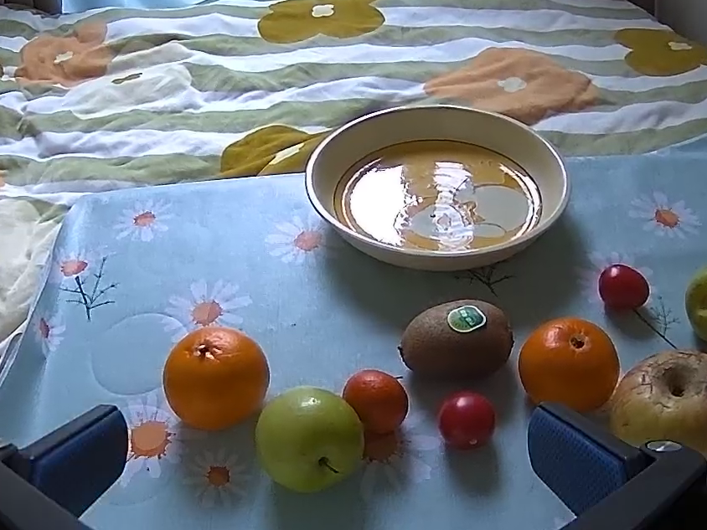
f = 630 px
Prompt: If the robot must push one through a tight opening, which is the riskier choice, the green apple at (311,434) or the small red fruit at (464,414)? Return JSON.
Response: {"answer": "the green apple"}

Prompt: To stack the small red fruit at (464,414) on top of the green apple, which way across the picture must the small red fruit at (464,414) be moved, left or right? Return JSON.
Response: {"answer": "left"}

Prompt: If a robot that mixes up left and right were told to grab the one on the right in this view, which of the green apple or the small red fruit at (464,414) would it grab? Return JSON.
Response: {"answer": "the green apple"}

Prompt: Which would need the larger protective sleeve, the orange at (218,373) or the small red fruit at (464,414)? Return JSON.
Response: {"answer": "the orange"}

